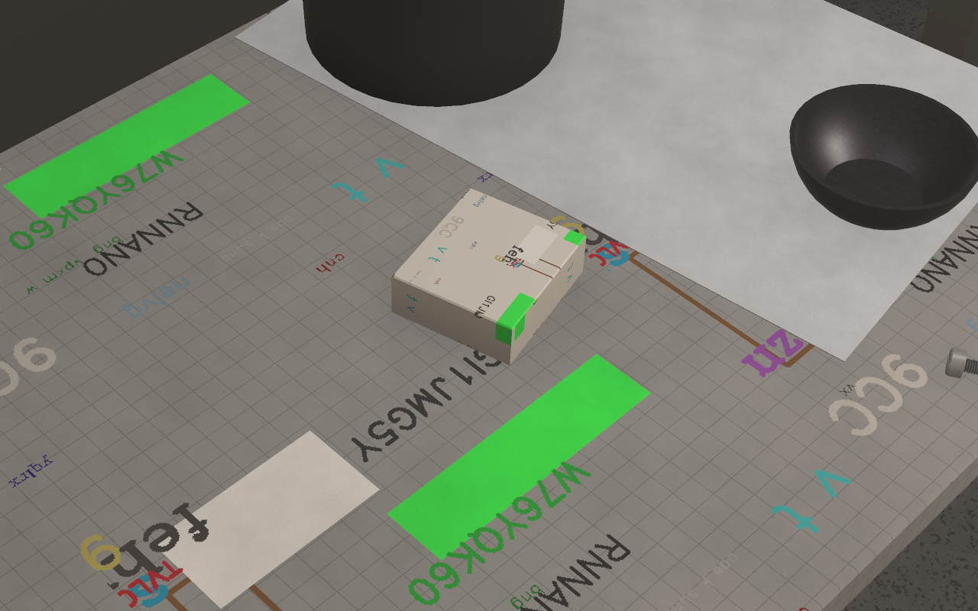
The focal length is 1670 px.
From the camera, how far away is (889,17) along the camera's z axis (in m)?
2.53

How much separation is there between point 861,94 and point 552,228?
0.22m

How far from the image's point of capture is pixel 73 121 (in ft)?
3.28

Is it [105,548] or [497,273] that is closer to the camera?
[105,548]

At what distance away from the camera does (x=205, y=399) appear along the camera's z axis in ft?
2.79

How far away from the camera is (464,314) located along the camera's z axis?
2.841 feet

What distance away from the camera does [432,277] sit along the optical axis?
34.55 inches

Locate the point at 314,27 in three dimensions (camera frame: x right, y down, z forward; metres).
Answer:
(-0.108, -0.172, 1.028)

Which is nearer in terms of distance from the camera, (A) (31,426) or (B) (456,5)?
(A) (31,426)

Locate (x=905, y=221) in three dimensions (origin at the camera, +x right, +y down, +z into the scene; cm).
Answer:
(23.0, -4.6, 92.0)

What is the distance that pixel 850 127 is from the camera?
3.251 feet

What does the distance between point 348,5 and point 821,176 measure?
0.971ft

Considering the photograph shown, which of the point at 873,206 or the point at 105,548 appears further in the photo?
the point at 873,206

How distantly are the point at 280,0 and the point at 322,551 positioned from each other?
2.667ft

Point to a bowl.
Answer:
(883,155)

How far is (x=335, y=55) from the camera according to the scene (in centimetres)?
102.1

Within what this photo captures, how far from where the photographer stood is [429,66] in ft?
3.27
